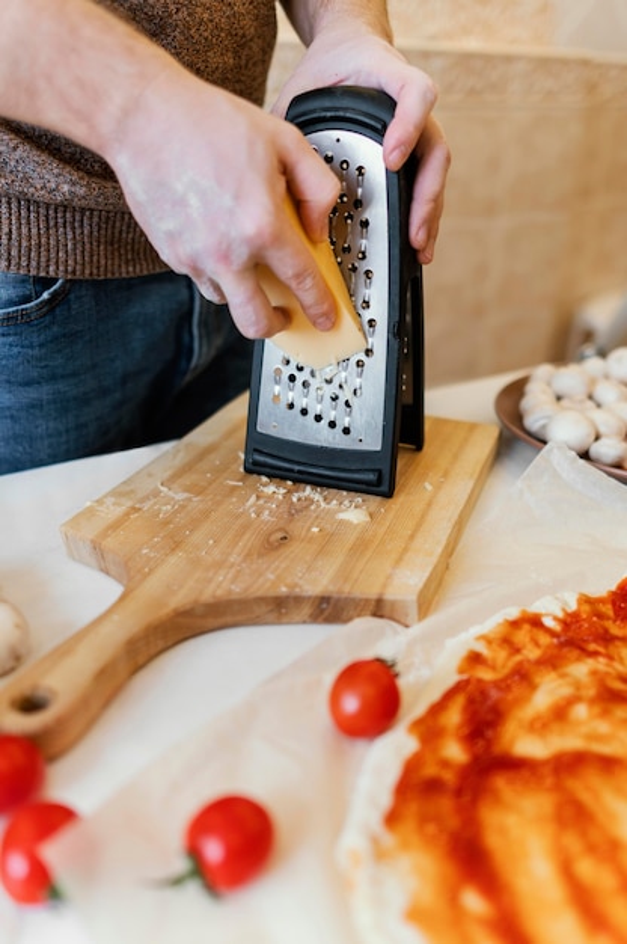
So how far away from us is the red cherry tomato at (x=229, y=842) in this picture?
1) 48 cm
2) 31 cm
1)
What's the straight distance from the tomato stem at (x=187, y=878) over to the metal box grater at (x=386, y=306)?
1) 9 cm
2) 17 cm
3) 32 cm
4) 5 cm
3)
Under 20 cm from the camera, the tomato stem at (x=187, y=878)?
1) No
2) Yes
1)
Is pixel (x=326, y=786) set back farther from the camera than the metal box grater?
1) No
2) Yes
1)
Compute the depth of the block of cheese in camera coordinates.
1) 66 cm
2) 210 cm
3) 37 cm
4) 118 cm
1)
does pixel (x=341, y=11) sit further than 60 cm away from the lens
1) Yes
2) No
1)
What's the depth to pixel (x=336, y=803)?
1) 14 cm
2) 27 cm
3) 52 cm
3)
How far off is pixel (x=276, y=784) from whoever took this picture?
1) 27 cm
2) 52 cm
2)
